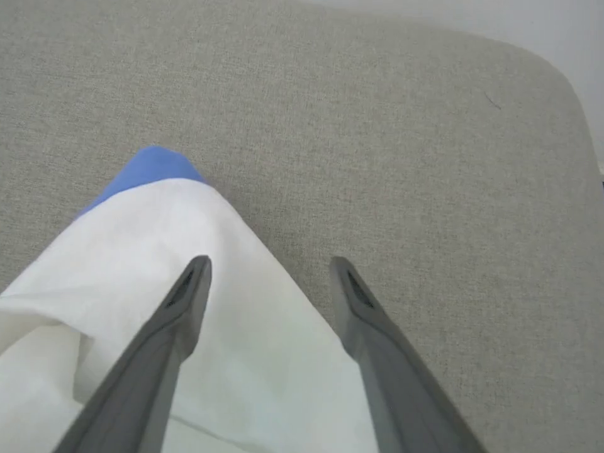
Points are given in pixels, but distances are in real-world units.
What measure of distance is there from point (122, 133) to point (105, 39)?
9.8cm

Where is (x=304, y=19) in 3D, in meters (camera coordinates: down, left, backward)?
(-0.196, -0.003, -0.292)

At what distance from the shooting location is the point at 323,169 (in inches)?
9.12

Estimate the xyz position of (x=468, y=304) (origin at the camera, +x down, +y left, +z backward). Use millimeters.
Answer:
(53, -113, -222)

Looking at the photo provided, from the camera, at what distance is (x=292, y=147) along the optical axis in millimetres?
233

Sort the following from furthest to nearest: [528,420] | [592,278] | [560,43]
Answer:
1. [560,43]
2. [592,278]
3. [528,420]

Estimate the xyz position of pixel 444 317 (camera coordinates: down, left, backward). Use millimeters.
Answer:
(61, -94, -215)

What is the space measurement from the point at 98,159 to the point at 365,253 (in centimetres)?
19.3

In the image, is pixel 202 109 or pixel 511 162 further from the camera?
pixel 511 162

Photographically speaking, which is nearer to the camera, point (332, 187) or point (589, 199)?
point (332, 187)

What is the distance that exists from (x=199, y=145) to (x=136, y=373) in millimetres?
181

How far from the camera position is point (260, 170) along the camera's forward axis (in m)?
0.220

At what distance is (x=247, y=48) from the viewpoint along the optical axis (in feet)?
0.858

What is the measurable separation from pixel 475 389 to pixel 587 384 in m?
0.092

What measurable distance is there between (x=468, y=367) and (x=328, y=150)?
0.573 feet

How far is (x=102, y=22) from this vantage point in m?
0.244

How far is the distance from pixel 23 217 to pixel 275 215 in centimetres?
16.0

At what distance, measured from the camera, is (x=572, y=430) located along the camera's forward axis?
0.213m

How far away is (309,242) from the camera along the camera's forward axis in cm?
21.0

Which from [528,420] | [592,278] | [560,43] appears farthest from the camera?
[560,43]

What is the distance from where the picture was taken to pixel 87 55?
227 millimetres

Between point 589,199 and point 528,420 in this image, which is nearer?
point 528,420

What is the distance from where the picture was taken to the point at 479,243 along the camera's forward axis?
241 mm
